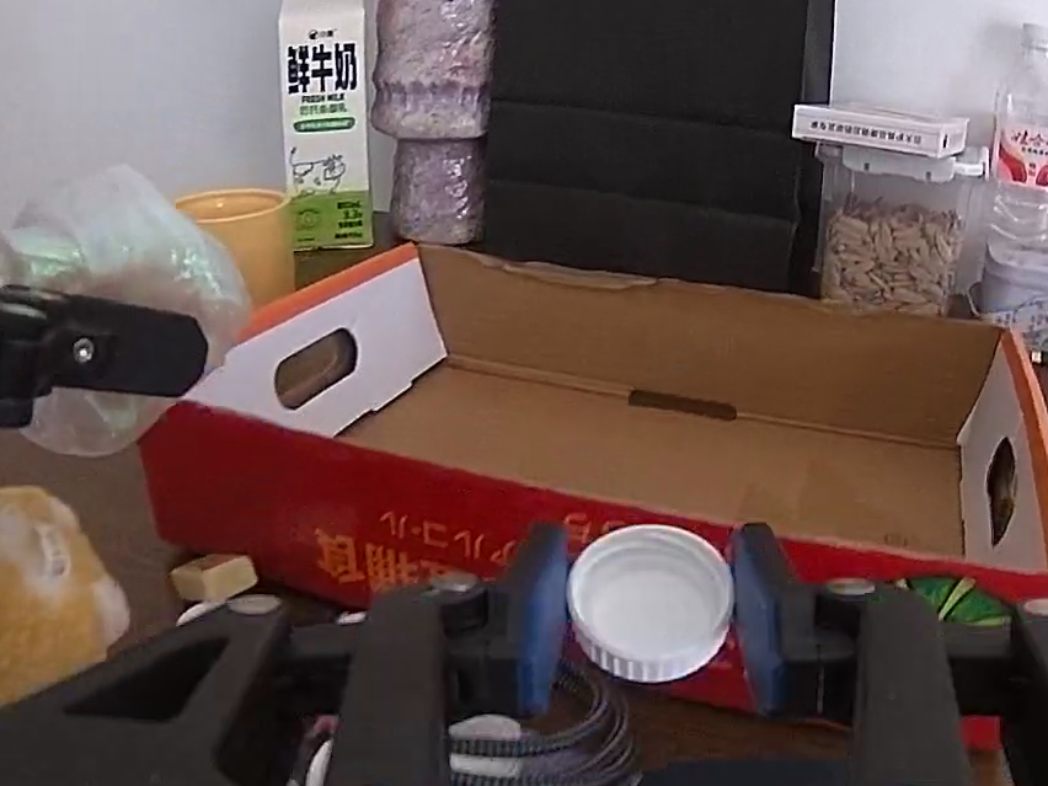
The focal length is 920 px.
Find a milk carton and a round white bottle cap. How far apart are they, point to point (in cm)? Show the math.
Milk carton: pixel (324, 27), depth ≈ 67.8 cm
Round white bottle cap: pixel (651, 588), depth ≈ 12.9 cm
Difference across the image ≈ 38.6 cm
Depth difference = 67.8 − 12.9 = 54.9 cm
Straight-line distance = √(difference across the image² + depth difference²) = √(38.6² + 54.9²) = 67.1 cm
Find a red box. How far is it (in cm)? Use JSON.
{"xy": [399, 416], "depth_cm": 45.7}
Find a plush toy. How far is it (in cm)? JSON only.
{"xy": [16, 604], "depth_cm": 17.5}
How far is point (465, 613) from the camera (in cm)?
10.2
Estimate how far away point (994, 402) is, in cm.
40.3
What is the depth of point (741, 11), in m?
0.616
